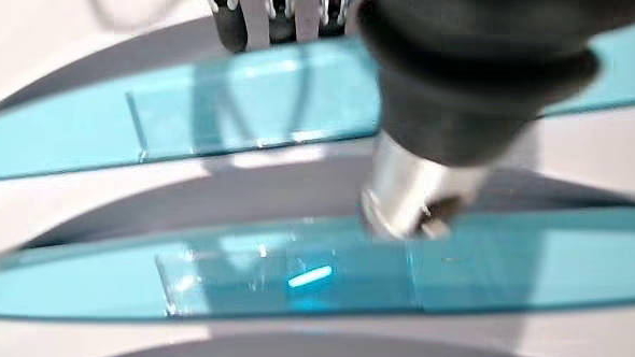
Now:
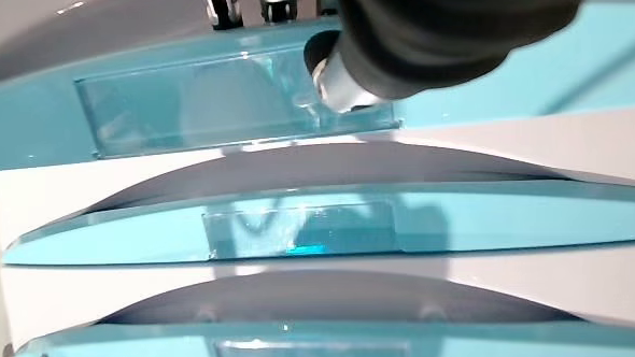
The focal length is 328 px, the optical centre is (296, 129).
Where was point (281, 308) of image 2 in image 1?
out of view
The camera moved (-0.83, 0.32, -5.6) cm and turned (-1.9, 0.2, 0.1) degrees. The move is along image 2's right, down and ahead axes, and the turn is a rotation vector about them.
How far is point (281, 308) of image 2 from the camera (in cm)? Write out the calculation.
Same point in image 1: out of view, so can't triangulate
Depth ≈ 15.7 cm
